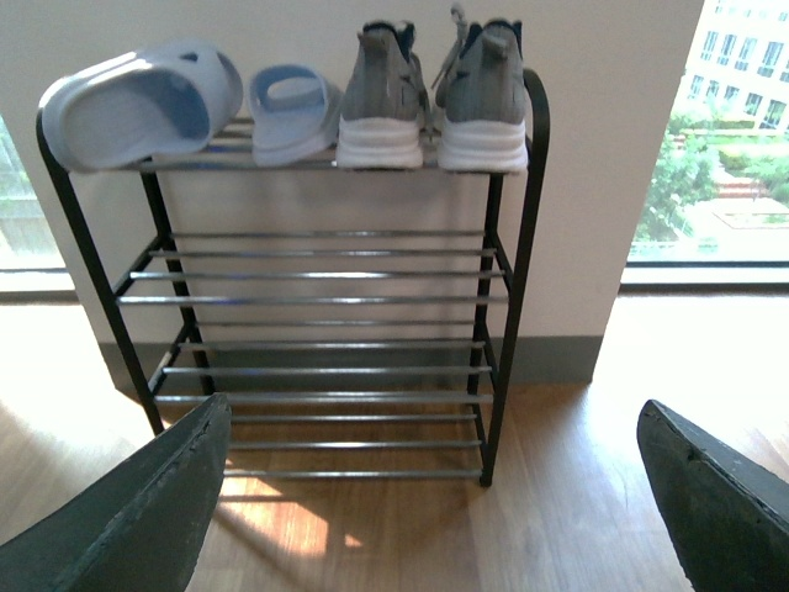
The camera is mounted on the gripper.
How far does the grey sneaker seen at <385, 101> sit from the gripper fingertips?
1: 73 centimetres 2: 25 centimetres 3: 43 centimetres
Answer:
3: 43 centimetres
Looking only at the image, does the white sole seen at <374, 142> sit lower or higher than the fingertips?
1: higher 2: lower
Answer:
1: higher
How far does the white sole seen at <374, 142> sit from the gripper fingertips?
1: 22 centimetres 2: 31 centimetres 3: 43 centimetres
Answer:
3: 43 centimetres
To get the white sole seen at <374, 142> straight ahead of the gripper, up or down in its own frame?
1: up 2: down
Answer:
2: down
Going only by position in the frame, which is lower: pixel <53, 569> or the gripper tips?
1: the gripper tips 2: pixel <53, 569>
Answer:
2: pixel <53, 569>
